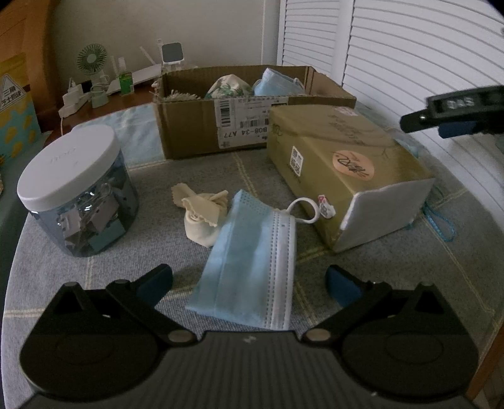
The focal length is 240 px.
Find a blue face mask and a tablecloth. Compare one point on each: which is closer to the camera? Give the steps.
Blue face mask: pixel (252, 261), depth ≈ 13.1 cm
Tablecloth: pixel (126, 271), depth ≈ 15.1 cm
Comparison: 13.1 < 15.1
Closer: blue face mask
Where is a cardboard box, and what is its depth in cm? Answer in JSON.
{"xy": [192, 126], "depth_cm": 21.5}
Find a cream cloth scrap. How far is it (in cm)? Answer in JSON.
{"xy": [202, 214], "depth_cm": 14.0}
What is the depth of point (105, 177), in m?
0.140
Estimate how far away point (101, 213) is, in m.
0.149
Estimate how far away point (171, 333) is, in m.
0.060
